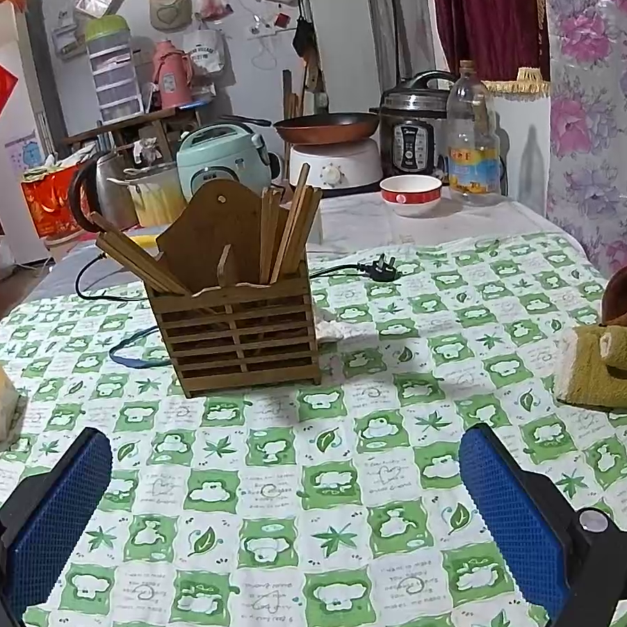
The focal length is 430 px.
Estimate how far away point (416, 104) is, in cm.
87.6
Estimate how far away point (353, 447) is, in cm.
34.0
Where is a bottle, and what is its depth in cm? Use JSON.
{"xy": [472, 142], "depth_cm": 73.9}
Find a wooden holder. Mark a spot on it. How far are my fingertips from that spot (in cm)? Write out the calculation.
Where the fingertips would meet: pixel (290, 427), depth ≈ 12.9 cm
Wooden holder: pixel (240, 336), depth ≈ 39.7 cm
Forward = object depth − fingertip depth = 39.7 − 12.9 = 26.8 cm
Right of the fingertips ≈ -4.4 cm
Down from the fingertips ≈ -1.1 cm
Straight-line distance = √(forward² + right² + down²) = √(26.8² + (-4.4)² + (-1.1)²) = 27.2 cm
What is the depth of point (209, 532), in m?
0.288
